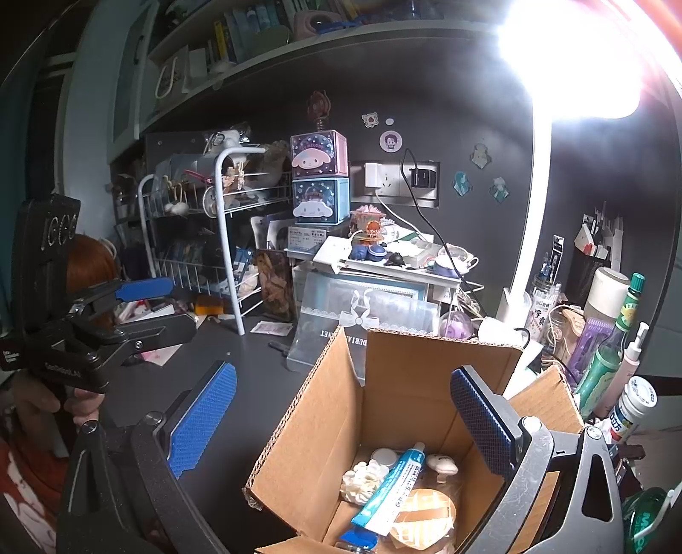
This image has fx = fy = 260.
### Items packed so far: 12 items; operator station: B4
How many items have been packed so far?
So far, 12 items have been packed.

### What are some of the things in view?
Cardboard box, tube, lamp, bottles, wire rack, shelf

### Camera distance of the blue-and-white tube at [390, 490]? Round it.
The distance from the camera to the blue-and-white tube at [390, 490] is 8 in.

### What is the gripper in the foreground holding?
Nothing, its jaws are open

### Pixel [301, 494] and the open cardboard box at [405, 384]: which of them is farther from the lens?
Of pixel [301, 494] and the open cardboard box at [405, 384], the more remote from the camera is the open cardboard box at [405, 384].

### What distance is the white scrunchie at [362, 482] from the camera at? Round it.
From where the picture was taken, the white scrunchie at [362, 482] is about 8 in away.

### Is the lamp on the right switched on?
Yes, the lamp is lit.

